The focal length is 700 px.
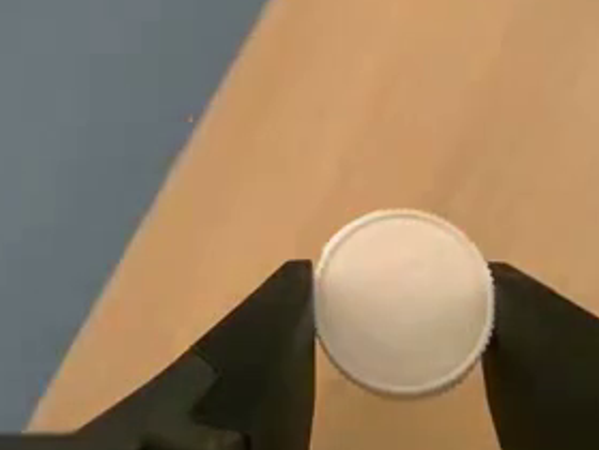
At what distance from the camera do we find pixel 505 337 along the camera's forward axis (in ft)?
0.291

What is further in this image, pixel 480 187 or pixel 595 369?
pixel 480 187

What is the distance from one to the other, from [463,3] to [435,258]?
13.9cm

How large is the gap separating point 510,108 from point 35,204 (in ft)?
0.714

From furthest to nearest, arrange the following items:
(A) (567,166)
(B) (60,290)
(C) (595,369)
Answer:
(B) (60,290)
(A) (567,166)
(C) (595,369)

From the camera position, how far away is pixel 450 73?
0.204 meters

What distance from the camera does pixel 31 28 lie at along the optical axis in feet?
1.135

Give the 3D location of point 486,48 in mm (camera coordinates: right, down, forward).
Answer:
(57, -54, 204)

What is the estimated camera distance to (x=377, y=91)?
20.7cm

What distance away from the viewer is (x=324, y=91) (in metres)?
0.211

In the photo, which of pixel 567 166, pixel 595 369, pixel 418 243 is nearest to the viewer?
pixel 595 369

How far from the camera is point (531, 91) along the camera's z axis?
0.197m

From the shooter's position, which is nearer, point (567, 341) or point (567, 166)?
point (567, 341)

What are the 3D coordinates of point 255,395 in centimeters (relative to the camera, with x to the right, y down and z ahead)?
(-0.4, 1.5, 6.5)

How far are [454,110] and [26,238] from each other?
0.667 ft

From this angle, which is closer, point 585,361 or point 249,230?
point 585,361

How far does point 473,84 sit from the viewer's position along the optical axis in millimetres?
201

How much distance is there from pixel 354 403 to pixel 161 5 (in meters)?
0.230

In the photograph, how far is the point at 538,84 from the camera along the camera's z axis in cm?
19.7

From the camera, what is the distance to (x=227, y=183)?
208 millimetres

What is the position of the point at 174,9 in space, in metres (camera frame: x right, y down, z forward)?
(-0.060, -0.104, 0.331)

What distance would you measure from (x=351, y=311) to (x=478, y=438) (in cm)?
9.3

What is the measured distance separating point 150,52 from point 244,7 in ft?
0.163
